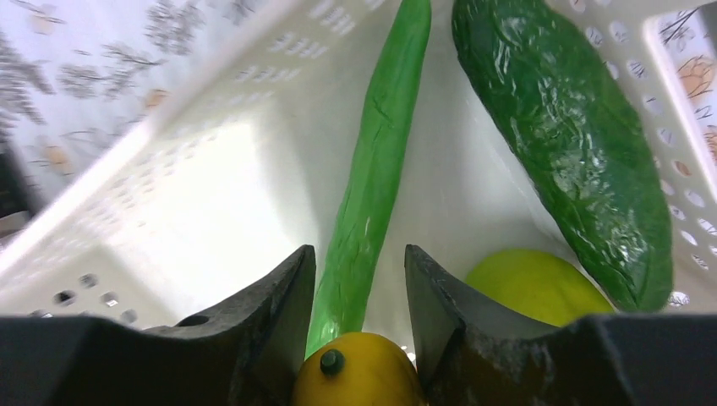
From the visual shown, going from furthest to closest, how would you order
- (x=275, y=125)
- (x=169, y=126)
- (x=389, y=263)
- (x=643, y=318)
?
(x=389, y=263), (x=275, y=125), (x=169, y=126), (x=643, y=318)

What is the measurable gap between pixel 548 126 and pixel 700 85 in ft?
0.30

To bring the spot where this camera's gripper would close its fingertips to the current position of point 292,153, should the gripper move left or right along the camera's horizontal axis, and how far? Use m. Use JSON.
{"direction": "left", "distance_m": 0.035}

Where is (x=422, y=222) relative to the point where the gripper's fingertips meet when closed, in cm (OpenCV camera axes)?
(3.3, -1.0, 4.5)

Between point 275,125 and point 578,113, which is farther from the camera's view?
point 275,125

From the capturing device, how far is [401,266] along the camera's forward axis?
206mm

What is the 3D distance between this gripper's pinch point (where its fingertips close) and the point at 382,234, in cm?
2.1

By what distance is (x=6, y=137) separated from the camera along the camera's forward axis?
7.83 inches

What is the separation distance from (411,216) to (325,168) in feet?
0.17

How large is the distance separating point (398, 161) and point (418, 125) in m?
0.03

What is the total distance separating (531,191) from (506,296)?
6.0 cm

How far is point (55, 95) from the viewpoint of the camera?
18.8 cm

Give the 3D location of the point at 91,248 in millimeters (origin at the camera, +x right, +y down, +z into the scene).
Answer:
(-152, 23, 204)

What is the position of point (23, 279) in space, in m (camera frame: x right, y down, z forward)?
(-0.154, 0.033, 0.165)

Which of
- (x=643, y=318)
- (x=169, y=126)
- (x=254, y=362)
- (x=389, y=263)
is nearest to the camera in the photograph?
(x=643, y=318)

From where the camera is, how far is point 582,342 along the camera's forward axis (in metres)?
0.03

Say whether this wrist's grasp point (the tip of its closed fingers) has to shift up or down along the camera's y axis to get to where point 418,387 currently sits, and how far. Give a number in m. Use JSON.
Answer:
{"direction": "down", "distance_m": 0.030}

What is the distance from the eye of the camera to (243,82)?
12.0 cm

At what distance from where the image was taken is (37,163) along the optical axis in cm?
20.4

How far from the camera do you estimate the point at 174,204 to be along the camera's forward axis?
0.669ft

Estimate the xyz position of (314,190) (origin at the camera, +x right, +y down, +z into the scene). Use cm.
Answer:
(-2.5, -0.9, 19.4)

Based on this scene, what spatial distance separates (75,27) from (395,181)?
0.17 metres

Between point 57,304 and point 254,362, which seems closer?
point 254,362

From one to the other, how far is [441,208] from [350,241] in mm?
55

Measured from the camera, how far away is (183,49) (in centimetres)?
17.5

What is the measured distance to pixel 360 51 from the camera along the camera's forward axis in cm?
16.6

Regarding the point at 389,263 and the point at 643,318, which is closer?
the point at 643,318
